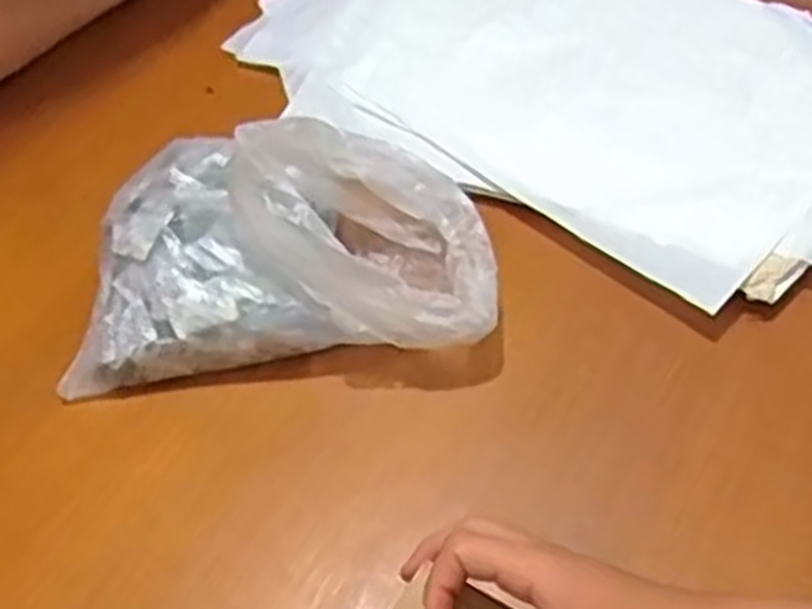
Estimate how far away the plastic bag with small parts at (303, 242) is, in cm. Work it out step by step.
Opposite edges: (59, 383), (498, 319)
Real size ≈ 28.4 cm
Size in the image = sqrt((498 - 59)^2 + (383 - 319)^2) = 444 px
Focal length ≈ 1030 px
Distance = focal length * real size / size in the image = 1030 * 28.4 / 444 = 65.9 cm
